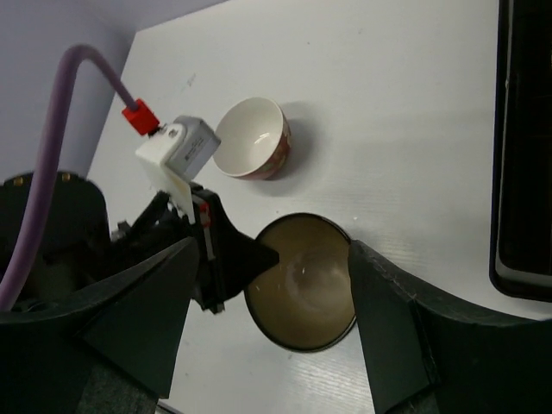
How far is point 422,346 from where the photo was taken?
2.67 inches

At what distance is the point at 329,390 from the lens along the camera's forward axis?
36.2 cm

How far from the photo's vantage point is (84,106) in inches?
30.17

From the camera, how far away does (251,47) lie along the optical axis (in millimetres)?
581

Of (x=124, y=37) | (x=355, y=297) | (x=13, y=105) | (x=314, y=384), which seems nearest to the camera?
(x=355, y=297)

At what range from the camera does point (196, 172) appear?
9.66 inches

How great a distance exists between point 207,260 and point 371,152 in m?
0.250

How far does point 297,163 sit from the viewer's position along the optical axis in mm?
466

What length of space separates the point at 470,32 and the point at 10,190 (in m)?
0.471

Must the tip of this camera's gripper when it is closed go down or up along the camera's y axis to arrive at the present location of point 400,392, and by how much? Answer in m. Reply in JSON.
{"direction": "down", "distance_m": 0.027}

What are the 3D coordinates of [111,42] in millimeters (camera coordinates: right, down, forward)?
(-415, -394, 814)

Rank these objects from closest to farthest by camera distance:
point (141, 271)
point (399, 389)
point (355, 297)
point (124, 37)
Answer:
1. point (399, 389)
2. point (141, 271)
3. point (355, 297)
4. point (124, 37)

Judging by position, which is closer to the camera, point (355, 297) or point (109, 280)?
point (109, 280)

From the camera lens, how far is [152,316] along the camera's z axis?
10.0cm

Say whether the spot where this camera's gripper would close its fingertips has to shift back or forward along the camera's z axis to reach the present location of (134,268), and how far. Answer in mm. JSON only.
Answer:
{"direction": "back", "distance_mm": 43}

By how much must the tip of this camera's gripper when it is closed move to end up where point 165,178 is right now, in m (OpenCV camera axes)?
(-0.078, -0.037, 0.090)

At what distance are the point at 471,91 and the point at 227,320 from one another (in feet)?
1.335

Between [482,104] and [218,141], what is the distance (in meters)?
0.297

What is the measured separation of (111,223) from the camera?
636 mm

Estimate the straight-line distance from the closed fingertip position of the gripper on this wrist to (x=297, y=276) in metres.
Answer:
0.235

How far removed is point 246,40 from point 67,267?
1.736 feet

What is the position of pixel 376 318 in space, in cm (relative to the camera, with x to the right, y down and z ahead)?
(2.8, 3.4, 10.2)

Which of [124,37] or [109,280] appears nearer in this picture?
[109,280]

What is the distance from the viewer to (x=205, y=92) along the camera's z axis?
608 millimetres

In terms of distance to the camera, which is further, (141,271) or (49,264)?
(49,264)

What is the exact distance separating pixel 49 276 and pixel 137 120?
0.403 ft

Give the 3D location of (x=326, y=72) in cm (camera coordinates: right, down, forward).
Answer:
(6.3, -19.0, 48.7)
